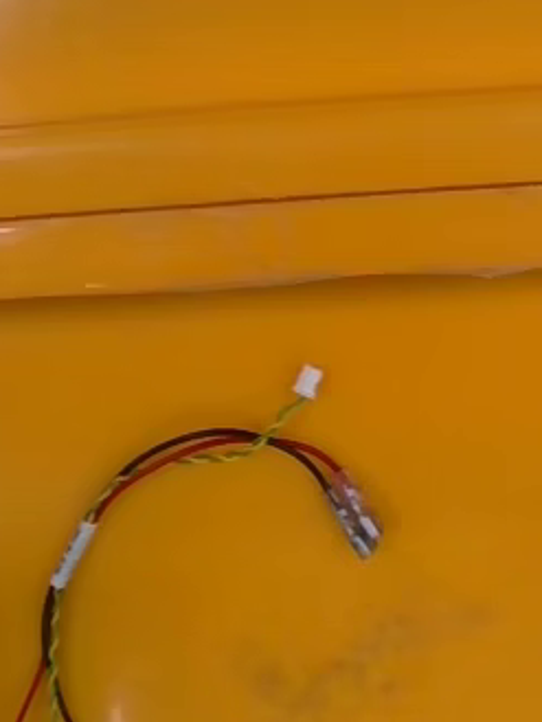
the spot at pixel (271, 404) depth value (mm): 244
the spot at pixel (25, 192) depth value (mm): 172
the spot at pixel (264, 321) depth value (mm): 238
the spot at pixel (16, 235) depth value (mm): 174
